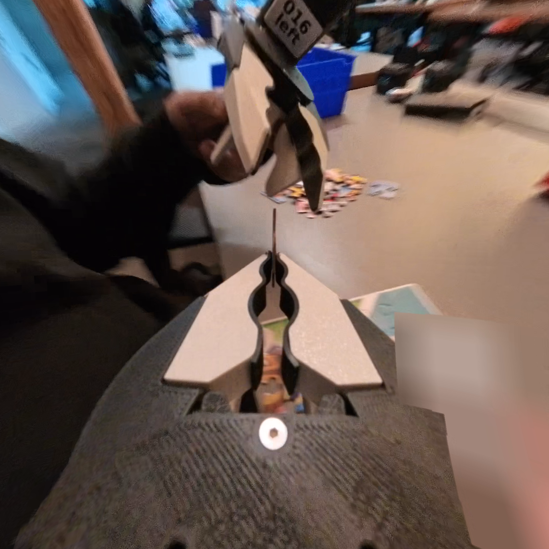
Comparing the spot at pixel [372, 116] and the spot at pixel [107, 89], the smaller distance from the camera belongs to the spot at pixel [372, 116].
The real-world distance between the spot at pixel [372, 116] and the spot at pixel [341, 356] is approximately sixty-four centimetres.
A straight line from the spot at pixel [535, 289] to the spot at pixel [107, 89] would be two hundred one centimetres long.
